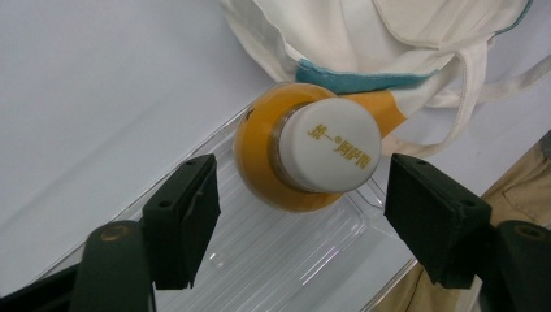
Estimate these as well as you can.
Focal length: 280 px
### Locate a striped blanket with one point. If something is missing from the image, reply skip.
skip

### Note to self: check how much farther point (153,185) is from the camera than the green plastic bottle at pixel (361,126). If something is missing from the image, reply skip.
skip

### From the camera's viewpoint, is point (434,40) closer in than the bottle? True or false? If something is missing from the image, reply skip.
false

